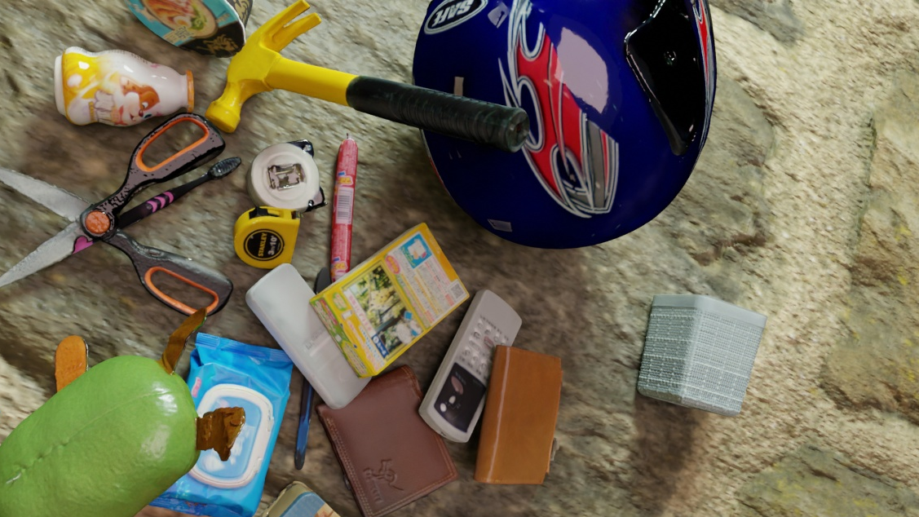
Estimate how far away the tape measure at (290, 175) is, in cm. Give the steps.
Edges: (246, 175), (318, 175)
Actual span across the view ≈ 6.6 cm
Apparent span = 318 − 246 = 72 px
Focal length ≈ 750 px
Distance from the camera = focal length × actual span ÷ apparent span = 750 × 6.6 ÷ 72 = 68.8 cm
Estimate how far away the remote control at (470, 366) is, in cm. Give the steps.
Edges: (505, 301), (439, 435)
Actual span across the view ≈ 14.4 cm
Apparent span = √((505 − 439)² + (435 − 301)²) = 149 px
Distance from the camera = focal length × actual span ÷ apparent span = 750 × 14.4 ÷ 149 = 72.5 cm
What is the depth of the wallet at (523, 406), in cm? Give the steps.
Edges: (530, 350), (509, 484)
Actual span across the view ≈ 13.3 cm
Apparent span = √((530 − 509)² + (484 − 350)²) = 136 px
Distance from the camera = focal length × actual span ÷ apparent span = 750 × 13.3 ÷ 136 = 73.3 cm
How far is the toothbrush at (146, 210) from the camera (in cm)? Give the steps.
Edges: (73, 246), (241, 158)
Actual span across the view ≈ 16.4 cm
Apparent span = √((241 − 73)² + (246 − 158)²) = 190 px
Distance from the camera = focal length × actual span ÷ apparent span = 750 × 16.4 ÷ 190 = 64.7 cm
